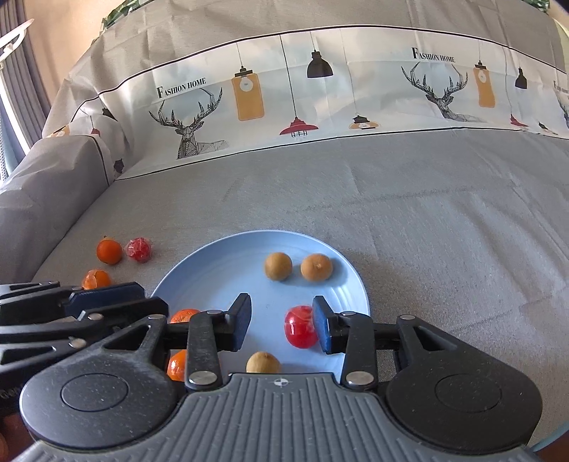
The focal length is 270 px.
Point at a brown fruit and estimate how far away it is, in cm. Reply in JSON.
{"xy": [263, 362], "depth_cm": 16.9}
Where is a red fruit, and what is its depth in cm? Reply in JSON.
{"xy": [301, 326], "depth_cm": 18.7}
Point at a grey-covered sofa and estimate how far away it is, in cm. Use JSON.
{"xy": [426, 213], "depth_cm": 28.8}
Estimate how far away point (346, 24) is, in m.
0.43
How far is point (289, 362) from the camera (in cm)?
19.3
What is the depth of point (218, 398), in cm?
4.9
